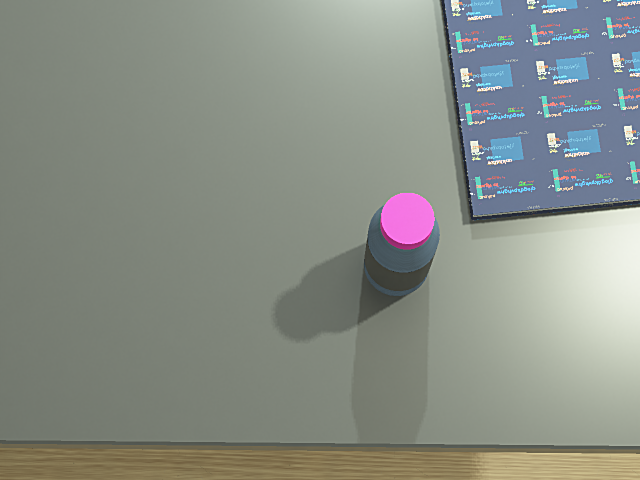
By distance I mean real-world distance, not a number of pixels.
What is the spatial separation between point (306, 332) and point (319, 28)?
207 millimetres

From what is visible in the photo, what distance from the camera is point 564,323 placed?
0.883 m

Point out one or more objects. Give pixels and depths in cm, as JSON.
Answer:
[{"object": "bottle", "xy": [401, 244], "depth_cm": 78.3}]

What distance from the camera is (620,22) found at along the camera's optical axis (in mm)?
920

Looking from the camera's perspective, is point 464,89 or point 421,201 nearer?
point 421,201

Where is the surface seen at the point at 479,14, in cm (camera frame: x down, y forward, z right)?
(-14.9, 92.1, 10.6)

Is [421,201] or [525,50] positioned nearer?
[421,201]

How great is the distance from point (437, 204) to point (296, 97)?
11.8cm

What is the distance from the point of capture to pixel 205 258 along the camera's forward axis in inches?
35.15

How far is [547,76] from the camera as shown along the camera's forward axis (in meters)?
0.910

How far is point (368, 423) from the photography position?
86.7cm

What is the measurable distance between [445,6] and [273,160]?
154 millimetres

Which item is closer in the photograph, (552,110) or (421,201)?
(421,201)

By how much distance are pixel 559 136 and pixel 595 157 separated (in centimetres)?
2.7

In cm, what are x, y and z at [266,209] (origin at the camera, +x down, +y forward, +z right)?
(-2.0, 90.1, -3.5)

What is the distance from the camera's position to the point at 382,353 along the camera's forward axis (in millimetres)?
878

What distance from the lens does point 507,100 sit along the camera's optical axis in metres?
0.906

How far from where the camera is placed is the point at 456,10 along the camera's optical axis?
922 mm
